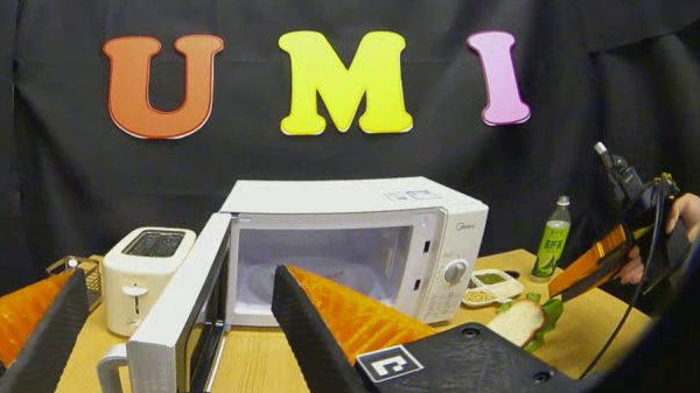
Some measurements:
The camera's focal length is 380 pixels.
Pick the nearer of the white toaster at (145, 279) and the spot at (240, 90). white toaster at (145, 279)
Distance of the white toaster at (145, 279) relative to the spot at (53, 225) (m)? 0.554
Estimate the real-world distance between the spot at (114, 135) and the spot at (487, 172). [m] 0.978
